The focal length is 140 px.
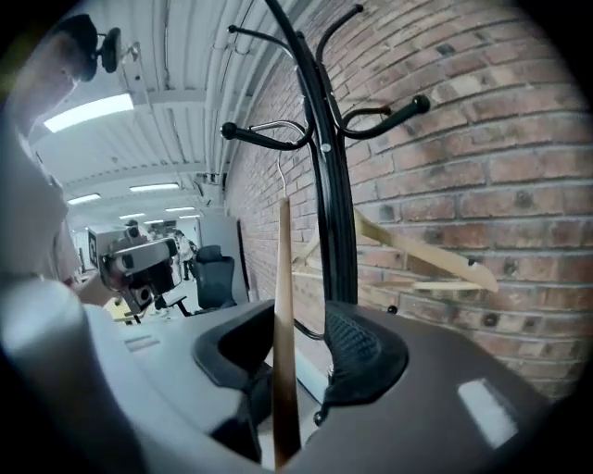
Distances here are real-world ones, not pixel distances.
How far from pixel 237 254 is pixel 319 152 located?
193.9 centimetres

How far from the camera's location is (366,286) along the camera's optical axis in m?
0.36

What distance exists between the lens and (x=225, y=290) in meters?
1.26

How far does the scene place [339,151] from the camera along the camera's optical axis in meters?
0.15

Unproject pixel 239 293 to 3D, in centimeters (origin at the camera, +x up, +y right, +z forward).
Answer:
(-84.3, -86.8, 183.7)

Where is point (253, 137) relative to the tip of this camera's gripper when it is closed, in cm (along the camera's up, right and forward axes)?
(17.0, -4.8, 3.6)

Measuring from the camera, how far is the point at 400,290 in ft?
0.92

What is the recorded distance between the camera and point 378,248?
0.33 metres

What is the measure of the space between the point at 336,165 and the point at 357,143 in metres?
0.26

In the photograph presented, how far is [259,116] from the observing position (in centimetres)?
87.2

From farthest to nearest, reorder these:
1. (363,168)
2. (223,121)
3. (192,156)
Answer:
(192,156) > (223,121) > (363,168)

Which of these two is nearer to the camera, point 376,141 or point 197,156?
point 376,141

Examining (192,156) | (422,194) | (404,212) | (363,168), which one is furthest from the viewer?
(192,156)

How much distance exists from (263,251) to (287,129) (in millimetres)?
859

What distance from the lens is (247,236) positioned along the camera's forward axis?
4.997 ft

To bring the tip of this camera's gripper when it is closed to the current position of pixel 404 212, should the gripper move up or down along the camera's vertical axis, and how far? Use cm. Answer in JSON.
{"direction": "up", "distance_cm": 10.3}

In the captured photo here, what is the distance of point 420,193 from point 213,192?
4402mm

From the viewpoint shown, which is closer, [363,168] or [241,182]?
[363,168]

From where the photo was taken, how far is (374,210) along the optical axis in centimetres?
31.9

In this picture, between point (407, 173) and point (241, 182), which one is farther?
point (241, 182)

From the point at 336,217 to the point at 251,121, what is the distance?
1472mm

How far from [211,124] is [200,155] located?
3.832 ft

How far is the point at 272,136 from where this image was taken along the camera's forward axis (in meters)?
0.72

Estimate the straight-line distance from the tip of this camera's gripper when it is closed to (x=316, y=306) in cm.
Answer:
55.0

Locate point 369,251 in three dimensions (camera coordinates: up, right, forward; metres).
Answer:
(-0.042, 0.183, 0.347)

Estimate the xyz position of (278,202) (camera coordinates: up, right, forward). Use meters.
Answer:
(0.183, -0.118, 0.754)

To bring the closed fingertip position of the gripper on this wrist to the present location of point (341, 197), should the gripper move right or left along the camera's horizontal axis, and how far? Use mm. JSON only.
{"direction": "right", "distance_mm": 56}
